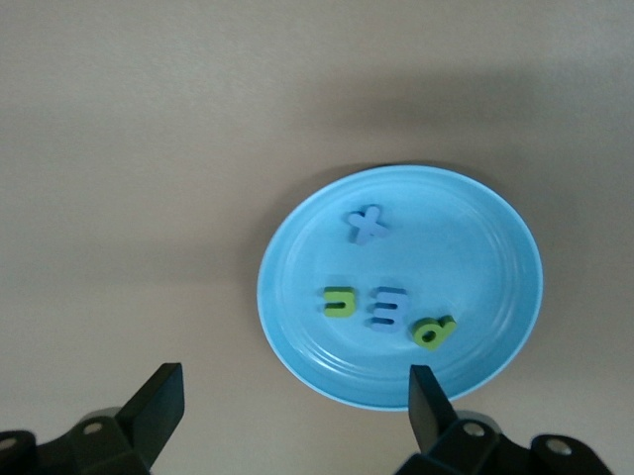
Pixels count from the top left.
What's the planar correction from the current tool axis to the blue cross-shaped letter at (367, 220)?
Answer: 4.3 centimetres right / 6.8 centimetres up
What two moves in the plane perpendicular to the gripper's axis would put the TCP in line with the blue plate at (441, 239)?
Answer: 9.9 centimetres right / 5.3 centimetres up
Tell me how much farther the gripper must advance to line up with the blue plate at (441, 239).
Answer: About 12.1 centimetres
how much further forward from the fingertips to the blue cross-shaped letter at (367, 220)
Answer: About 11.4 centimetres
